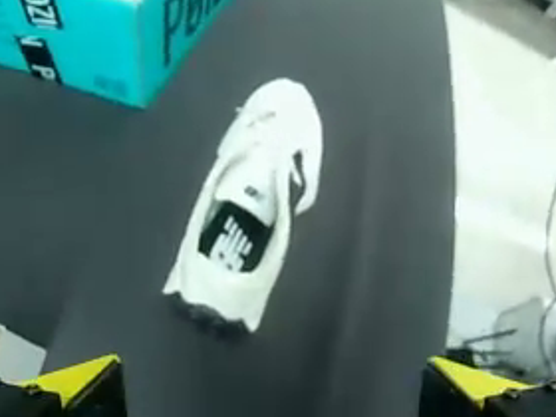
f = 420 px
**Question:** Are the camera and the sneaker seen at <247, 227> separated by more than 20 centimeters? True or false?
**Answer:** true

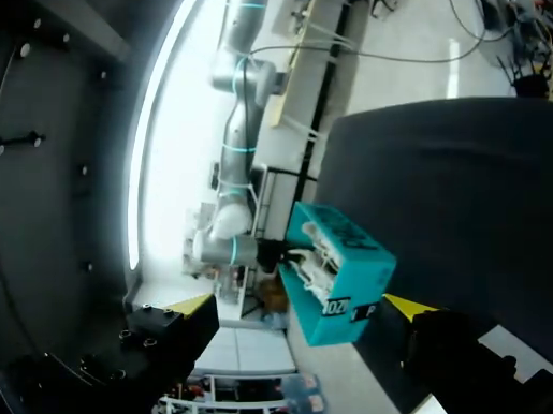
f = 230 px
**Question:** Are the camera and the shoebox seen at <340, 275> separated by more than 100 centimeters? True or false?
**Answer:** false

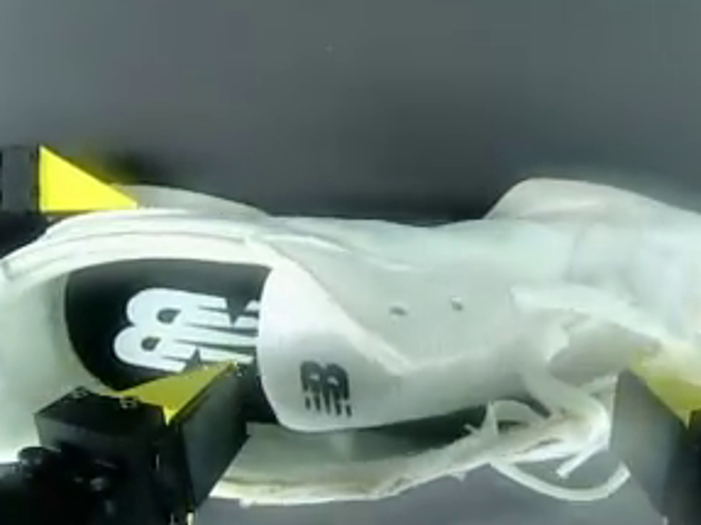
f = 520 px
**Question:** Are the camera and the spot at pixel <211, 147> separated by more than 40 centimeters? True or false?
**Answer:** false

